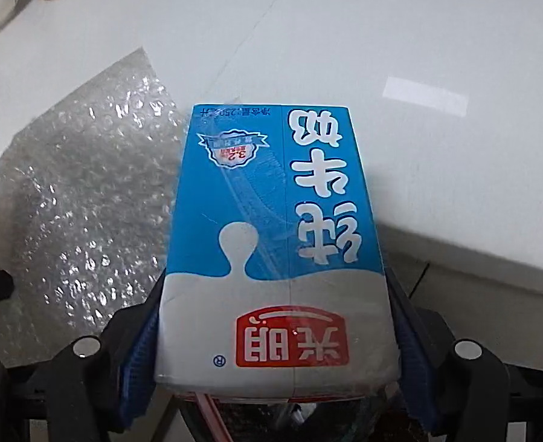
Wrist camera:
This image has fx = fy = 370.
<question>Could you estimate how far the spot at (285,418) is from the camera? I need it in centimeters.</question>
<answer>64.0 centimetres</answer>
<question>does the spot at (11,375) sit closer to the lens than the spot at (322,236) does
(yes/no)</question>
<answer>Yes</answer>
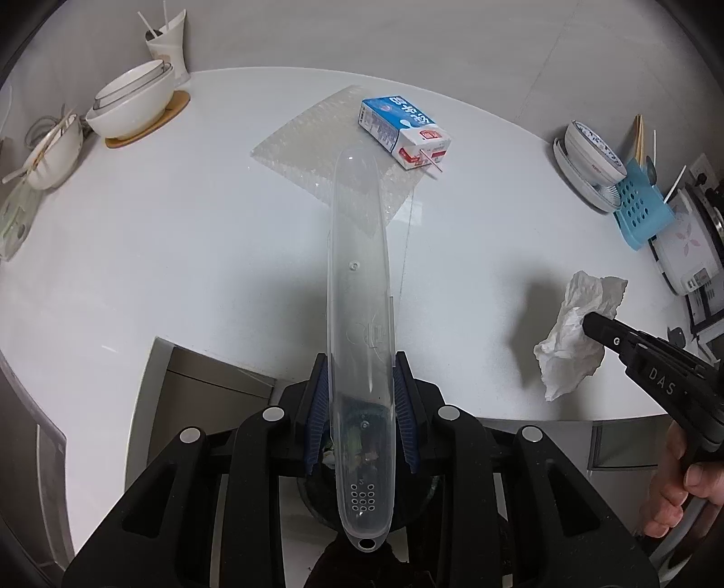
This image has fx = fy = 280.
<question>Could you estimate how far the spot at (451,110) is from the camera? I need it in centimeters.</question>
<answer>39.7 centimetres</answer>
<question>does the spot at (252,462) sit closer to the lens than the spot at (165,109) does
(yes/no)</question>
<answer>Yes</answer>
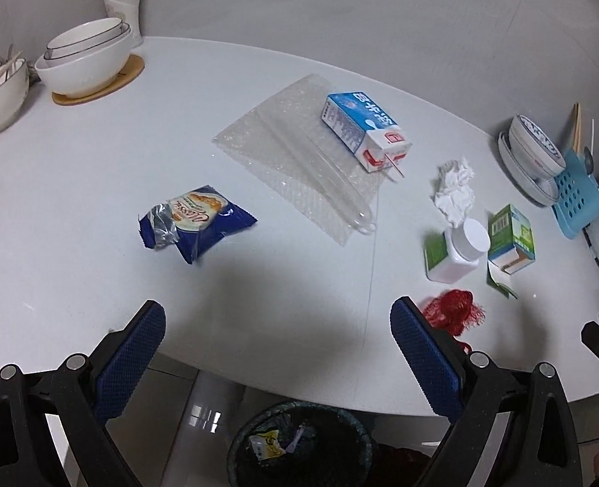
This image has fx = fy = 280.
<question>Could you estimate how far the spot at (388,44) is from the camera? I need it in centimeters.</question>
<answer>40.6 centimetres</answer>
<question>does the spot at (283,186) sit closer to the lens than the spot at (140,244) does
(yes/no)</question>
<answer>No</answer>
